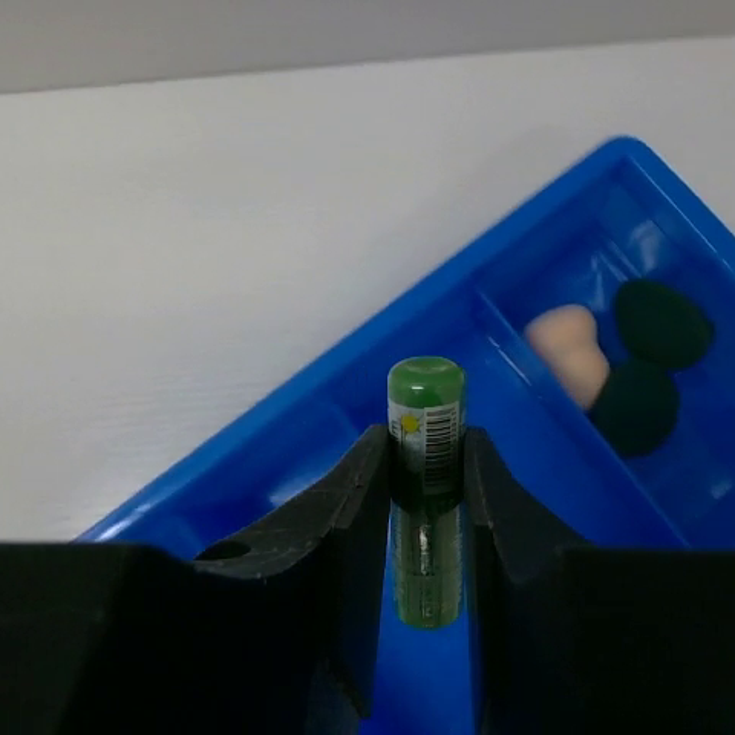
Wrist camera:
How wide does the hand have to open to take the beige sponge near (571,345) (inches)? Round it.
1

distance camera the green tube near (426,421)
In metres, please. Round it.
0.13

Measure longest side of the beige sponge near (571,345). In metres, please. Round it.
0.04

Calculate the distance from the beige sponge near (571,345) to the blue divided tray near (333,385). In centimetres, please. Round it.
11

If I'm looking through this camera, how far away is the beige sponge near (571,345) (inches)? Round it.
11

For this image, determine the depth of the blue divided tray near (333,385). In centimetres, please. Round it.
25

